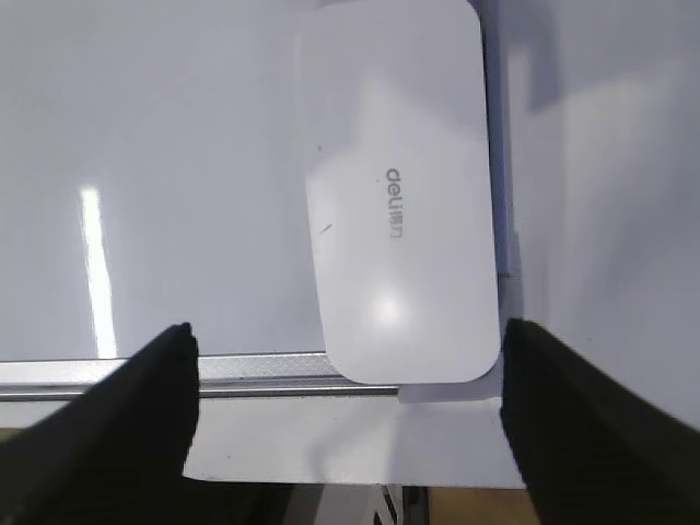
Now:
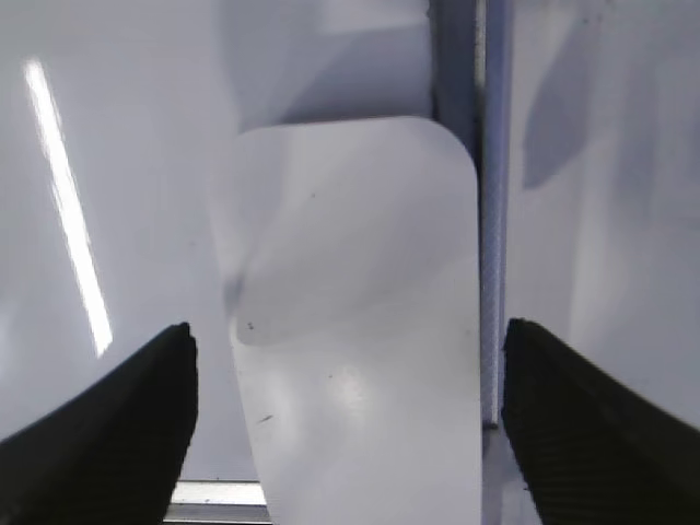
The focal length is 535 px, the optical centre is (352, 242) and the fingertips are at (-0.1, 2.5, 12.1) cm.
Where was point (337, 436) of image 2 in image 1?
[382, 236]
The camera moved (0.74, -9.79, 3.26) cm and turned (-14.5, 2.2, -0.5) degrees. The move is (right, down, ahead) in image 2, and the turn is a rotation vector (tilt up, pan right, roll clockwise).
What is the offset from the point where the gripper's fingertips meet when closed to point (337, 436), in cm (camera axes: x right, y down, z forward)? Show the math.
Same point in image 1: (382, 236)
Lens distortion: small
With the camera's turn undone = (382, 236) rotated by (14.5, -2.2, 0.5) degrees = (363, 98)
Parallax in y = 98 - 436 = -338 px
Pixels from centre = 98 - 242 = -144 px
Depth = (focal length * move down - pixels from centre * move ahead) / parallax = (535 * (-9.79) - (-144) * 3.26) / (-338) = (-5237.65 - (-469.44)) / (-338) = -4768.21 / (-338) = 14.1 cm
Right of the camera = (x - centre x) * depth / focal length = (337 - 352) * 14.1 / 535 = -0.4 cm
Down from the camera = (y - centre y) * depth / focal length = (436 - 242) * 14.1 / 535 = 5.1 cm
From the fingertips = (right, down, depth) - fingertips = (-0.4, 5.1, 14.1) - (-0.1, 2.5, 12.1) = (-0.3, 2.6, 2.0) cm
Would the fingertips close on that exact spot? no
